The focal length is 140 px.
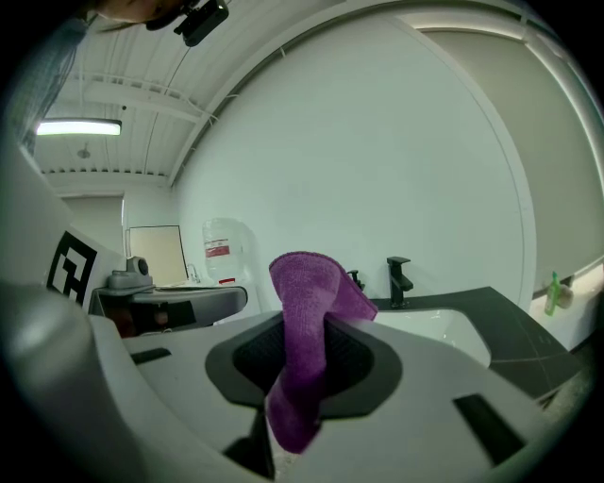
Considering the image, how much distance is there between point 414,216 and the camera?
480 mm

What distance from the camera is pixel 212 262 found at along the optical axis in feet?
2.84

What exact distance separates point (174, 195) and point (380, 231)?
3.43 metres

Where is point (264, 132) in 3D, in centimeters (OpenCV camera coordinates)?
(-27.9, -78.6, 86.3)

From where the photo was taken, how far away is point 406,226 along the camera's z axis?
0.50 m

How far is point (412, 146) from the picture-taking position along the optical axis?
443mm

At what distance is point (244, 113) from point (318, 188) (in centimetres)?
112.8

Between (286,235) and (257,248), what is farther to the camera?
(257,248)

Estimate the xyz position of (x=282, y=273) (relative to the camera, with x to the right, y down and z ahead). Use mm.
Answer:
(-15, 23, 99)

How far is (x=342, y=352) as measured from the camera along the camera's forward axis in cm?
6.8

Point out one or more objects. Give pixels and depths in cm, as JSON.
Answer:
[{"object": "cloth", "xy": [305, 307], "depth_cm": 8.3}]

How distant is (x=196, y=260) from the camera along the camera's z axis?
168.8 centimetres

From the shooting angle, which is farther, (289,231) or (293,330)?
(289,231)

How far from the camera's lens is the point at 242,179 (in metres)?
1.01

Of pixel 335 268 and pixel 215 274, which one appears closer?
pixel 335 268

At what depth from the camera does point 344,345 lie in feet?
0.22

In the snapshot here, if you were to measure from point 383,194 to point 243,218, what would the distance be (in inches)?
36.79

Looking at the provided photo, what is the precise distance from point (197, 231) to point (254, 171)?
1249 millimetres
